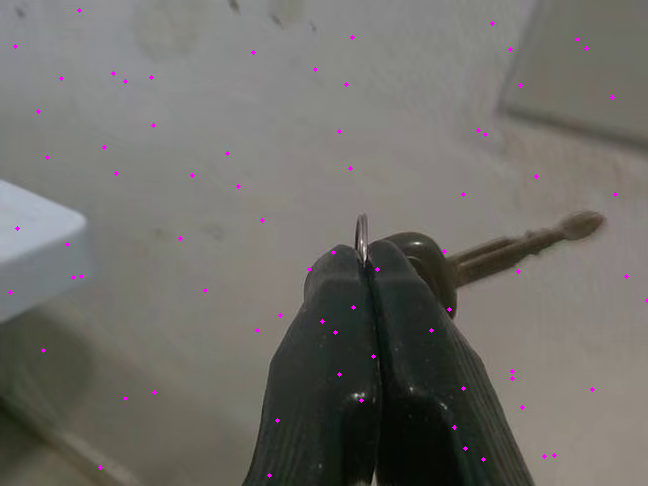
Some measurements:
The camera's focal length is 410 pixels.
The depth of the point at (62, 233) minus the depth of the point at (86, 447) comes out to -57.3 cm.
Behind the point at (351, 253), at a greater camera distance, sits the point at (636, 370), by 15.6 cm.
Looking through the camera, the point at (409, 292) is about 7.1 cm away.
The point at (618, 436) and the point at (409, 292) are 29.4 cm apart.
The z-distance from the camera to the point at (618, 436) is 27.0 cm.
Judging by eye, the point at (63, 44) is 37.4 cm from the camera.
